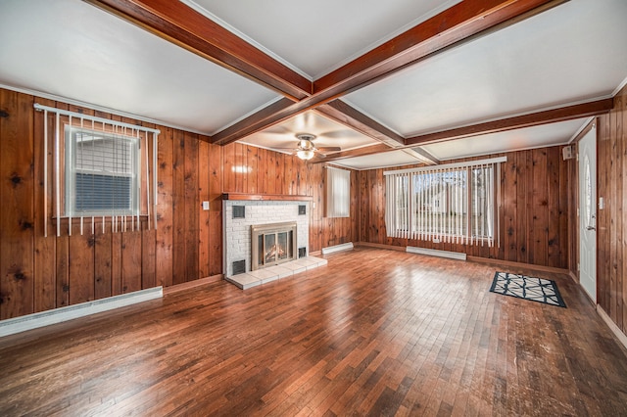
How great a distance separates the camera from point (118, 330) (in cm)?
239

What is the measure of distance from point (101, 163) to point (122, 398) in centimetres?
258

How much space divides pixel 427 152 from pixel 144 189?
16.6 feet

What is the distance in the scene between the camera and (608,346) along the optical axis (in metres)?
2.09

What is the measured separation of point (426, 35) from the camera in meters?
1.39

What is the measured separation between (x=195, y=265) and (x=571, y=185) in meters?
6.57

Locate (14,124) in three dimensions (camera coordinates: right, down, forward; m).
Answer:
(-3.07, -0.86, 2.32)

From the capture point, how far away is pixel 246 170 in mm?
4309

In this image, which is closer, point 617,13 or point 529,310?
point 617,13

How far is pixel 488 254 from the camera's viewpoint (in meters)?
4.98

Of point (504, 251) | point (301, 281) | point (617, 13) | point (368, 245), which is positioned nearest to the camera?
point (617, 13)

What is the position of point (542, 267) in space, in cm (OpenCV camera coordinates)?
(441, 114, 436)

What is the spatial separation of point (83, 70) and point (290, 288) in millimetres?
3335

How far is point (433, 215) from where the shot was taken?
221 inches

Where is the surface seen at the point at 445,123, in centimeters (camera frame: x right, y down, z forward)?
(183, -117, 313)

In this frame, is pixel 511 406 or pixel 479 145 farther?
pixel 479 145

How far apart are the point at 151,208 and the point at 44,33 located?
6.89 feet

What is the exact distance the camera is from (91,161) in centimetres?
272

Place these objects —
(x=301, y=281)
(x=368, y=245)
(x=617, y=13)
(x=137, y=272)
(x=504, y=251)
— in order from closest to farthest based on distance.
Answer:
(x=617, y=13)
(x=137, y=272)
(x=301, y=281)
(x=504, y=251)
(x=368, y=245)

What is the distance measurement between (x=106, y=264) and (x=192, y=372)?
207 centimetres

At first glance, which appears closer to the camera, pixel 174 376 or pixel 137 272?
pixel 174 376

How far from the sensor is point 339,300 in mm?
3096

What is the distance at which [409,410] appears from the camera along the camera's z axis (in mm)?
1436
